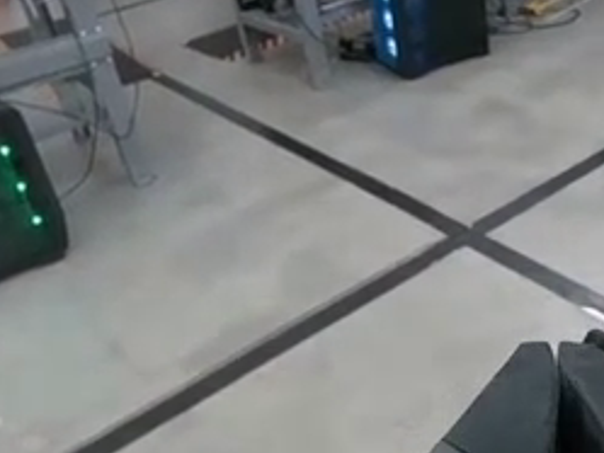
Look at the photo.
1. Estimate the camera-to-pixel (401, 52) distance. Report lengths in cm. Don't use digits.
Three hundred thirty centimetres.
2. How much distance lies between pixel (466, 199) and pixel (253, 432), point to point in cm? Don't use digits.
One hundred four centimetres.
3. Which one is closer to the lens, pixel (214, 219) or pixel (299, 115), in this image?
Pixel (214, 219).
